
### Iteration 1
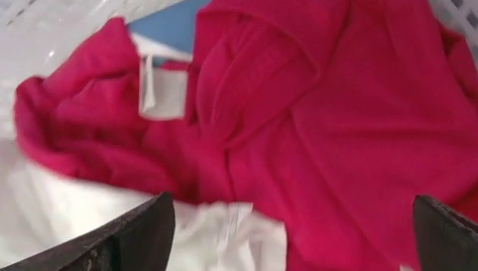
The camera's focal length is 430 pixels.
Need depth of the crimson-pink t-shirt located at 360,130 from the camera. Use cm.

19.0 cm

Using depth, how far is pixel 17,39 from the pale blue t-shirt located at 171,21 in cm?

12.8 cm


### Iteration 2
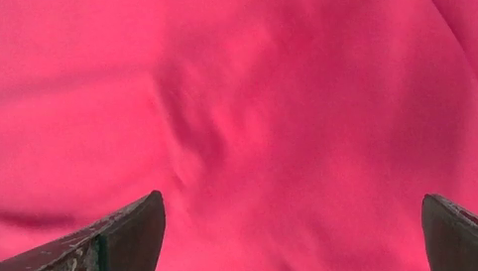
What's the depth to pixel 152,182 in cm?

26.3 cm

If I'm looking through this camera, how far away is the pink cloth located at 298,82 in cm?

21.9 cm

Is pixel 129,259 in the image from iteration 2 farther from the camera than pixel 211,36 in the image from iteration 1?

No

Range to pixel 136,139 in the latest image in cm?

26.4 cm

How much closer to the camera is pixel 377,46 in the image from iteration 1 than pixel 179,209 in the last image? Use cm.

6.9 cm

